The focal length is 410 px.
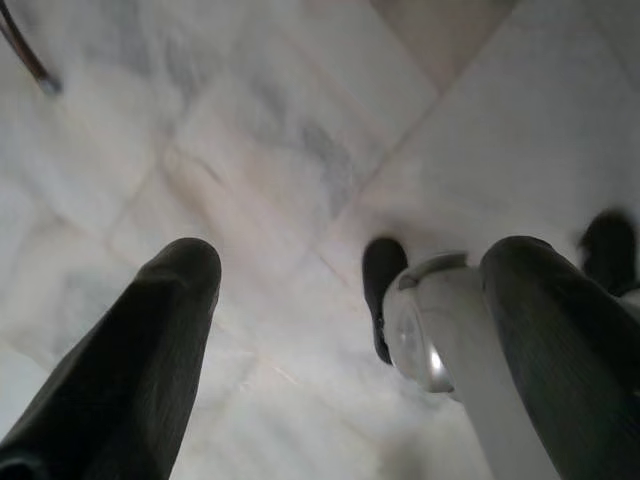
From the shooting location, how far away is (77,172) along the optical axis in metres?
0.619

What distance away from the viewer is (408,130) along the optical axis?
581mm

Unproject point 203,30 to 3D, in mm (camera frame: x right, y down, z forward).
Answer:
(-176, -307, 596)

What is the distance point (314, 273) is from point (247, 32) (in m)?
0.367

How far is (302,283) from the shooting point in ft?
2.023

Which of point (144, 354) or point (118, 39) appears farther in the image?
point (118, 39)

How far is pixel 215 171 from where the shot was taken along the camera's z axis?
0.605 metres

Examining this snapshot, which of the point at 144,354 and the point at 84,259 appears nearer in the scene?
the point at 144,354

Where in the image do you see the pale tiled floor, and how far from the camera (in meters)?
(251,150), 0.598 meters

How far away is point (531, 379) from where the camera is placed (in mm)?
80

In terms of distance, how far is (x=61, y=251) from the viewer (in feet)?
2.091

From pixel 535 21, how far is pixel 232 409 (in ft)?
2.392

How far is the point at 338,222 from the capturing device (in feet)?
1.973

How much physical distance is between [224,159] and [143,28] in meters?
0.230

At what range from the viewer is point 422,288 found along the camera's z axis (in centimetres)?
27.7

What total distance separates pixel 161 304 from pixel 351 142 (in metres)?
0.543

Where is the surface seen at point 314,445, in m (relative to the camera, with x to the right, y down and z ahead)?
(-0.014, 0.328, 0.646)
